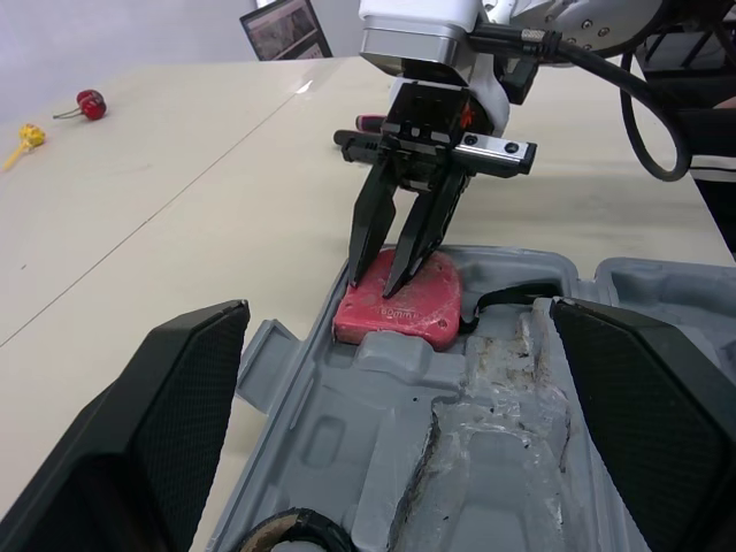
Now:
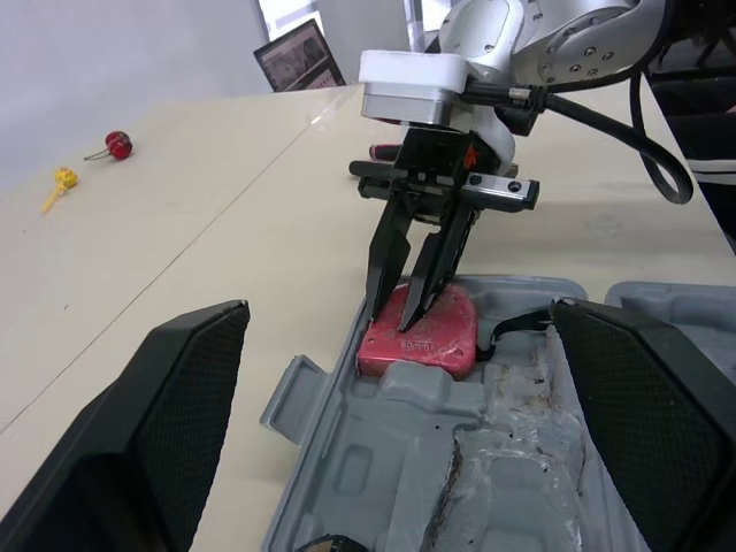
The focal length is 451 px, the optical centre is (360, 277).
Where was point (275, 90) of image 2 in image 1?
[260, 59]
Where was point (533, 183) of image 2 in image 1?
[530, 145]
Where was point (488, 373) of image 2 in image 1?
[470, 345]
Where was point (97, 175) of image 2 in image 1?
[66, 134]
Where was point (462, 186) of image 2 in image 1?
[457, 147]
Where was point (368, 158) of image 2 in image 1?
[354, 128]
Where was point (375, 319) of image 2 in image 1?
[357, 283]
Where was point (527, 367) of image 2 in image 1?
[511, 341]
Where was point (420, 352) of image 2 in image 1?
[402, 320]
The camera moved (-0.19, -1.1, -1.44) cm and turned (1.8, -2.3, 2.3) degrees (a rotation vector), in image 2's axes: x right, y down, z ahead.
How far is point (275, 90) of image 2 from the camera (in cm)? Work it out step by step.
Same point in image 1: (260, 59)
Lens distortion: small
Without the rotation = (260, 59) rotated by (-1.8, 2.3, -2.3) degrees = (272, 82)
Disparity in y = 82 − 90 = -8 px, too small to triangulate
Estimated depth ≈ 90.2 cm
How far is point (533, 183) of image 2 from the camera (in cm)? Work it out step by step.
Same point in image 1: (530, 145)
Lens distortion: small
Without the rotation = (530, 145) rotated by (-1.8, 2.3, -2.3) degrees = (544, 151)
Disparity in y = 151 − 183 = -32 px
Pixels from centre = 151 − 277 = -126 px
Depth = (focal length × move down − pixels from centre × move ahead) ÷ disparity = (451 × (-1.1) − (-126) × (-1.44)) ÷ (-32) = (-496.1 − 181.44) ÷ (-32) = -677.54 ÷ (-32) = 21.2 cm
